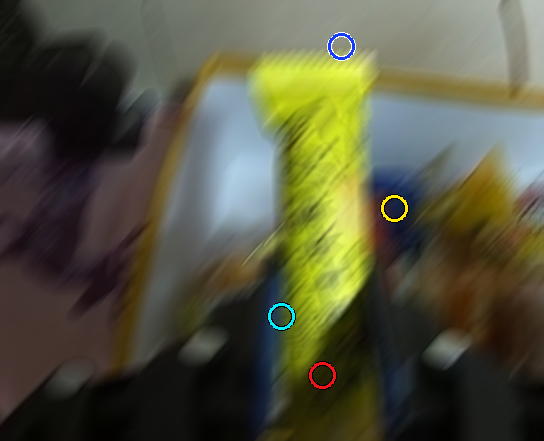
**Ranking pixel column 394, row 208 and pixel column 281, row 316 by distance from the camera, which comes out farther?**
pixel column 394, row 208

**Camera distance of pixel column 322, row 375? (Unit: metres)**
0.104

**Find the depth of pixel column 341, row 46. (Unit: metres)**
0.378

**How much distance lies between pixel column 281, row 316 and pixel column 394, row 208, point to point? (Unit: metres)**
0.224

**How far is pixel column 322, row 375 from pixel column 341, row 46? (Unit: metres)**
0.340

